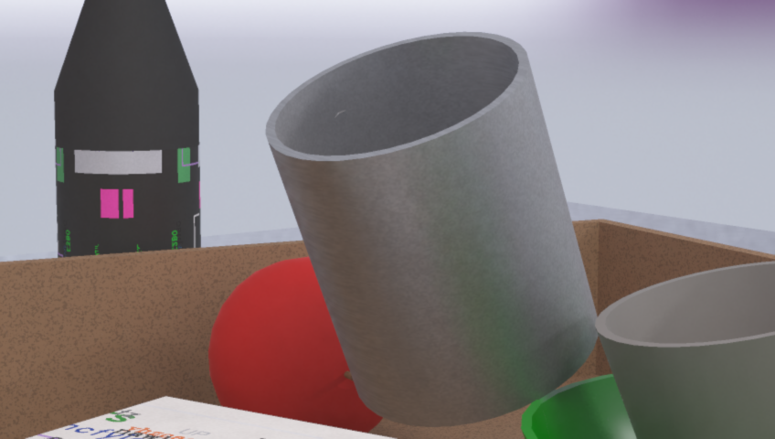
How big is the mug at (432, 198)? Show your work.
Physical size ≈ 12.4 cm
Edges: (379, 47), (509, 412)
Size in pixels = √((509 − 379)² + (412 − 47)²) = 387 px
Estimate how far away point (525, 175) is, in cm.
46.5
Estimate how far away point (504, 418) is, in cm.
66.8
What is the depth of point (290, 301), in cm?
58.4
